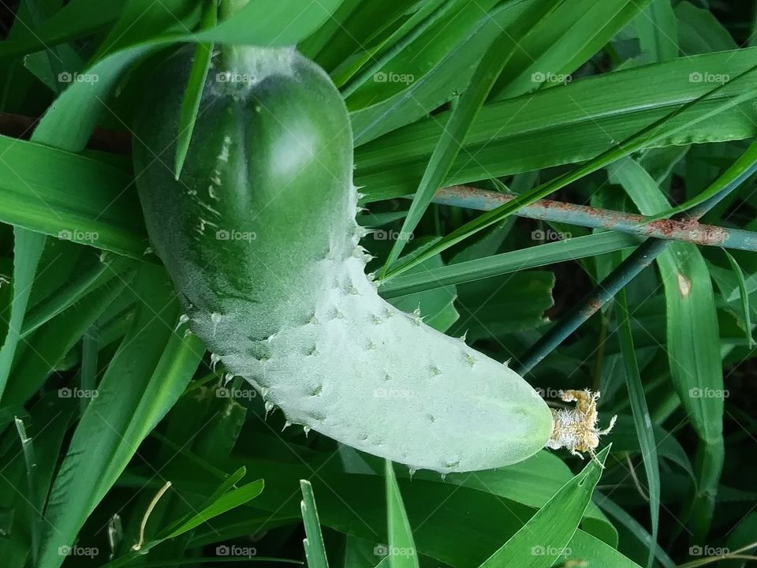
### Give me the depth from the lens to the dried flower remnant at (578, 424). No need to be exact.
The camera is 24 cm from the dried flower remnant at (578, 424).

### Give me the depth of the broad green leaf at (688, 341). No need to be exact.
The camera is 27 cm from the broad green leaf at (688, 341).

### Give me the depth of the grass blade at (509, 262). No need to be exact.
The camera is 24 cm from the grass blade at (509, 262).

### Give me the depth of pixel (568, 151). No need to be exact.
The camera is 21 cm from pixel (568, 151).

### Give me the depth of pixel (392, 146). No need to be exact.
The camera is 21 cm from pixel (392, 146).

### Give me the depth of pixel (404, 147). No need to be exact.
The camera is 21 cm from pixel (404, 147).

